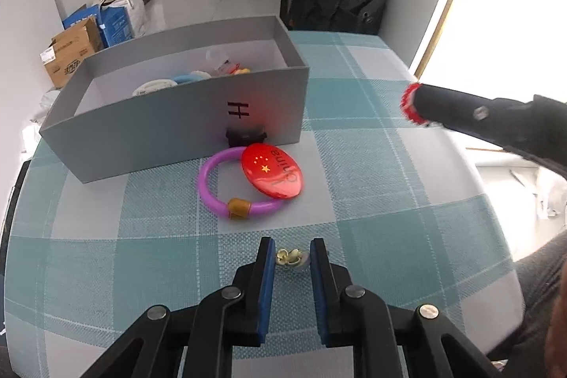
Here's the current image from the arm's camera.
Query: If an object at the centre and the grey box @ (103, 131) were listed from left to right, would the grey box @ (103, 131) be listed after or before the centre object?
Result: Before
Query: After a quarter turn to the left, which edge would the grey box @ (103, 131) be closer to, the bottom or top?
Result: Bottom
